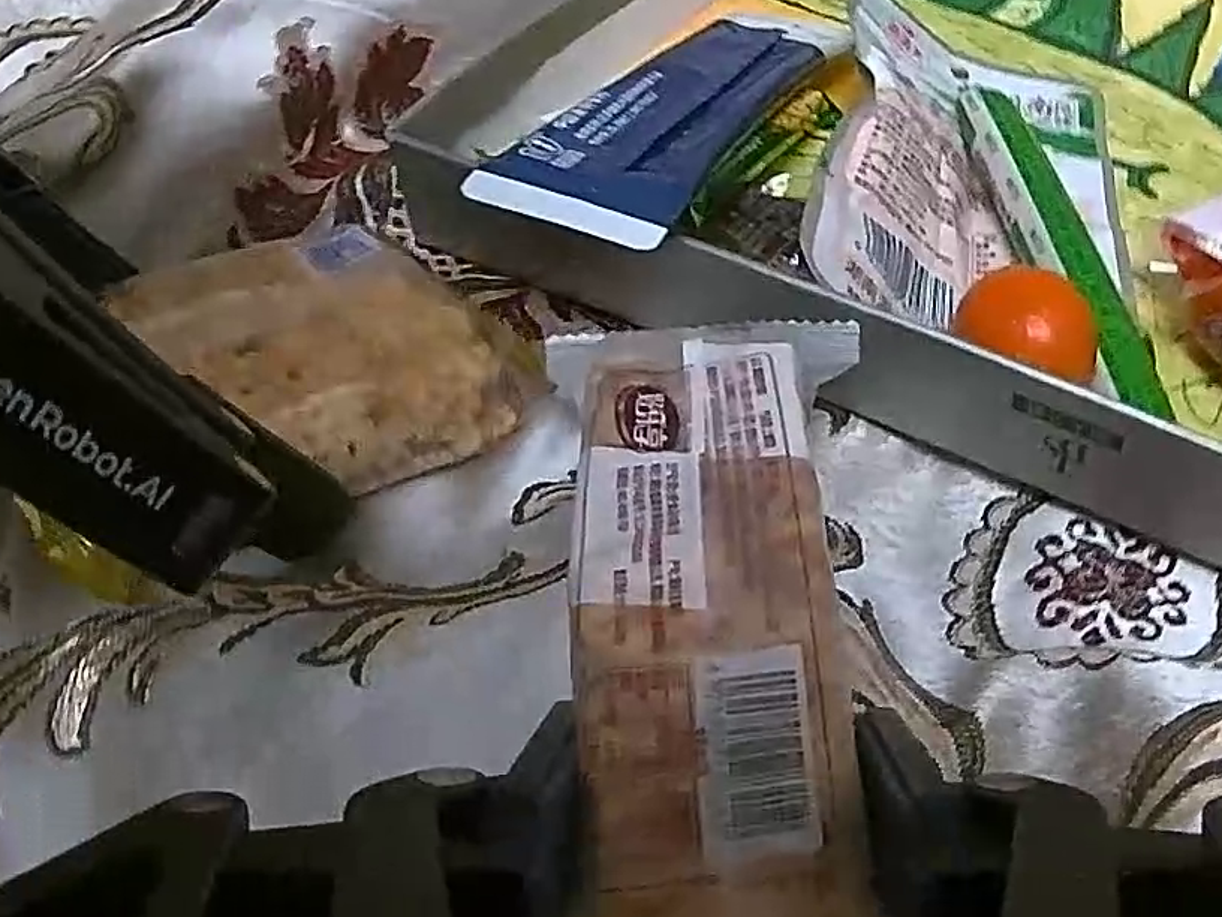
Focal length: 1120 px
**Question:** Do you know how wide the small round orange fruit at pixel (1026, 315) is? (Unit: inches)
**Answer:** ~1.1 inches

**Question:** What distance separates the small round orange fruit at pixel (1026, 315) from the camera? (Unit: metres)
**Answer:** ~0.224 metres

